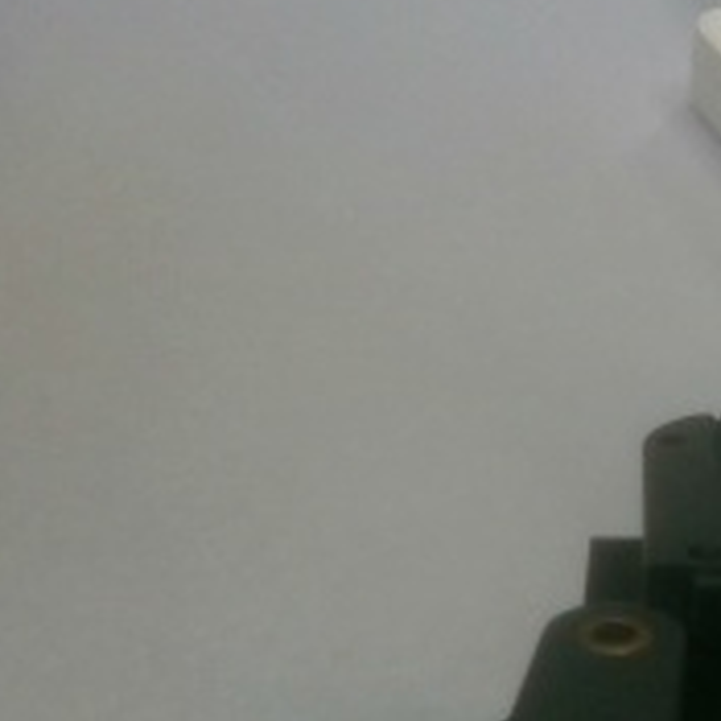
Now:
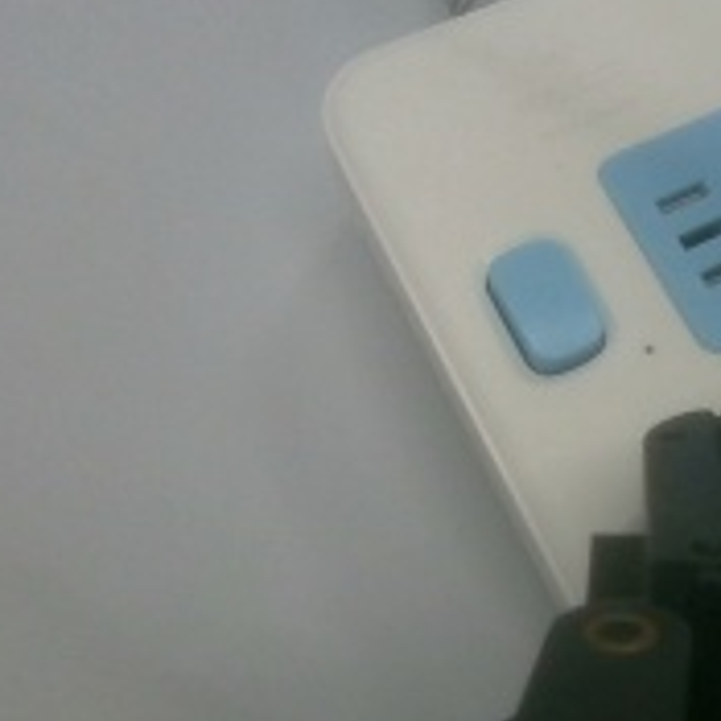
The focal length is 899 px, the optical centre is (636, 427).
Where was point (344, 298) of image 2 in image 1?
[683, 130]
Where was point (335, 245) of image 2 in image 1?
[677, 111]
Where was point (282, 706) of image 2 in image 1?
[662, 265]
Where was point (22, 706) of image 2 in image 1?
[535, 255]
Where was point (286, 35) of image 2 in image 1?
[647, 39]
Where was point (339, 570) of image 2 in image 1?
[688, 221]
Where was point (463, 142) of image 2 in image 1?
out of view
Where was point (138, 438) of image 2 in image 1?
[585, 170]
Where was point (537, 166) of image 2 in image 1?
out of view
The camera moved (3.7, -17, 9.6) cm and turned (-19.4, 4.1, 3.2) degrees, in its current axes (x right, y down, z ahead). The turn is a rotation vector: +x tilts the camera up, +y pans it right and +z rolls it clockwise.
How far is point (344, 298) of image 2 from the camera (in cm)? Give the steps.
Match in image 1: (683, 130)
Lens distortion: small
Corrected for the turn = (683, 130) rotated by (19.4, -4.1, -3.2) degrees = (591, -268)
Shift in y = -268 - 298 = -566 px
Pixels from centre = -268 - 427 = -695 px
Depth = (focal length * move down - pixels from centre * move ahead) / shift = (899 * (-17) - (-695) * 9.6) / (-566) = (-15283 - (-6672)) / (-566) = -8611 / (-566) = 15.2 cm
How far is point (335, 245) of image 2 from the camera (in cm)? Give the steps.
Match in image 1: (677, 111)
Lens distortion: small
Corrected for the turn = (677, 111) rotated by (19.4, -4.1, -3.2) degrees = (583, -295)
Shift in y = -295 - 245 = -540 px
Pixels from centre = -295 - 427 = -722 px
Depth = (focal length * move down - pixels from centre * move ahead) / shift = (899 * (-17) - (-722) * 9.6) / (-540) = (-15283 - (-6931.2)) / (-540) = -8351.8 / (-540) = 15.5 cm
